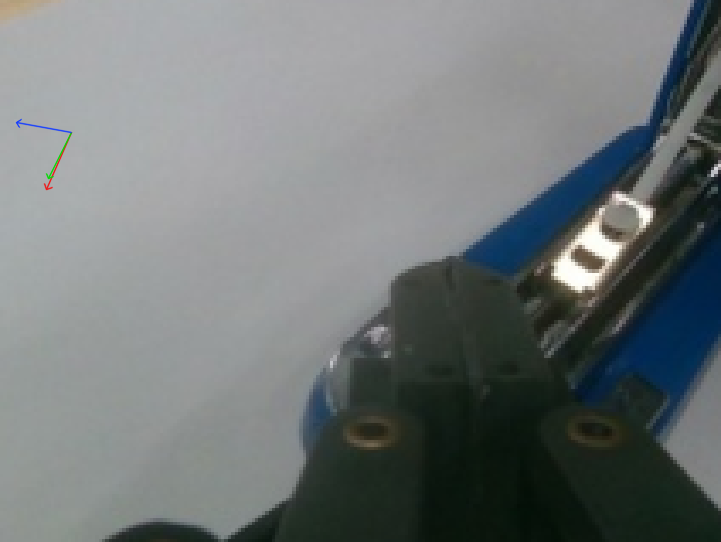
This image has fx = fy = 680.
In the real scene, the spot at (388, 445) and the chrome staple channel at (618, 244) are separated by 82 mm, point to point.
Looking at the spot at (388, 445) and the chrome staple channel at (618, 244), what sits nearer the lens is the spot at (388, 445).
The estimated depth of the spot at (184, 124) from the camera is 202 mm.
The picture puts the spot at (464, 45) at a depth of 234 mm.
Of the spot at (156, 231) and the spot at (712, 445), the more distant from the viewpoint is the spot at (156, 231).
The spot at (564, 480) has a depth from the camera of 65 mm.
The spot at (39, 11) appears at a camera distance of 244 mm.
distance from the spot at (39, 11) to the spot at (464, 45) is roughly 150 mm
